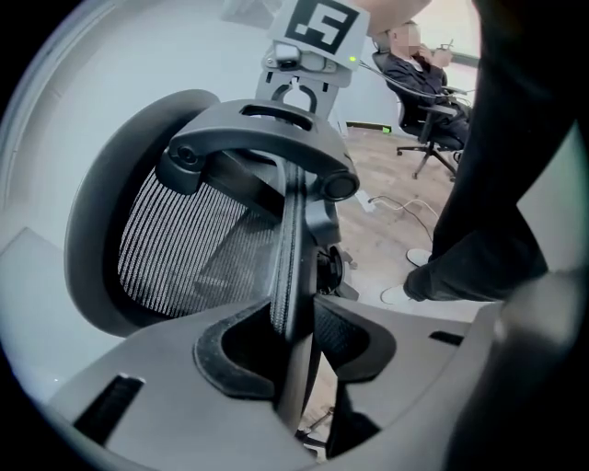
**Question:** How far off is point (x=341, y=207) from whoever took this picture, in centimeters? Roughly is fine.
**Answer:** 126 cm.

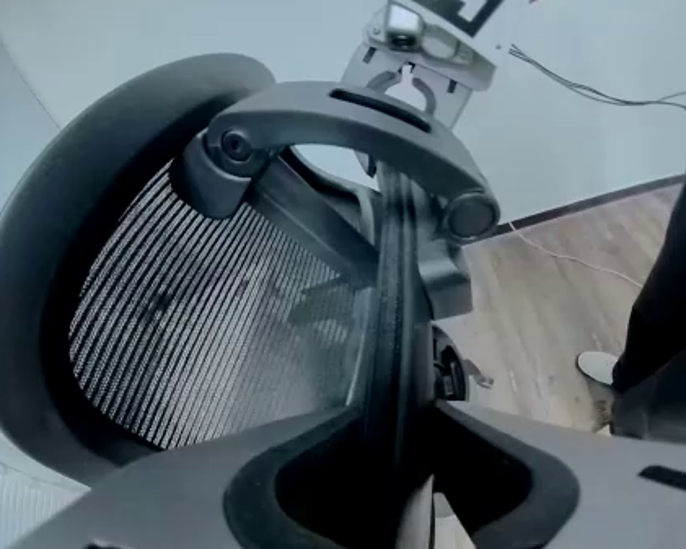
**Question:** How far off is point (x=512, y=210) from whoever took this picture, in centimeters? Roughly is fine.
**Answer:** 110 cm.

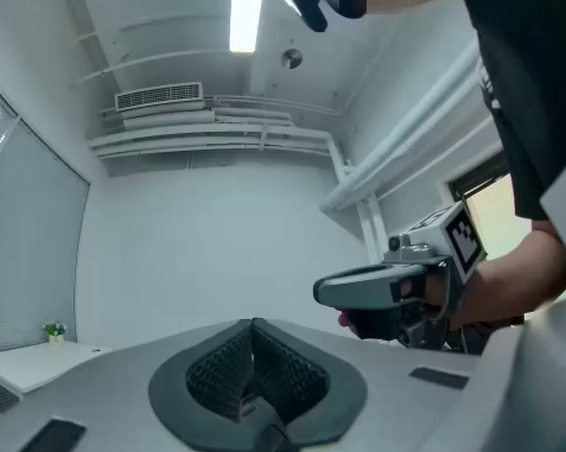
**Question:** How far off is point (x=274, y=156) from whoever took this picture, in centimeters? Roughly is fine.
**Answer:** 240 cm.

